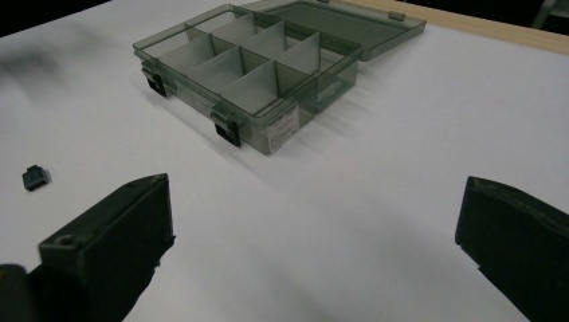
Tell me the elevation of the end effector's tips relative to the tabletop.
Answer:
8.2 cm
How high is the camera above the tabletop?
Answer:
17.0 cm
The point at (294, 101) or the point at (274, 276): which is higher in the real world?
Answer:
the point at (294, 101)
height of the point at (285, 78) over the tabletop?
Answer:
2.8 cm
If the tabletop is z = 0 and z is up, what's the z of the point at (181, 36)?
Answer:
3.3 cm
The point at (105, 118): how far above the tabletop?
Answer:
0.0 cm
